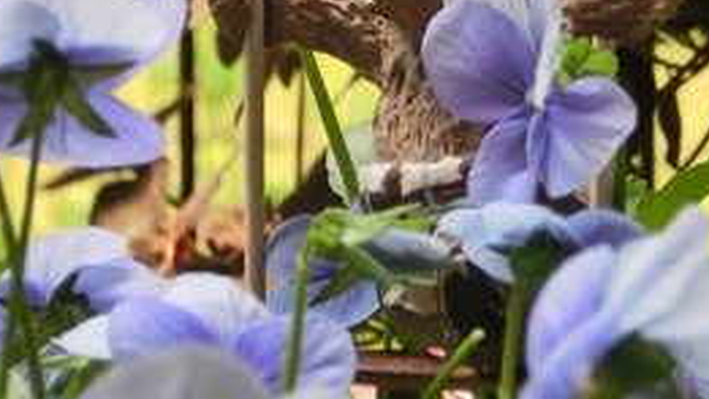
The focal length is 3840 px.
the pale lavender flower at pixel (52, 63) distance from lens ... 62.4 centimetres
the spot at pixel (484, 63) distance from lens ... 67.0 centimetres
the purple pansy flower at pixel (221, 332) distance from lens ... 64.4 centimetres
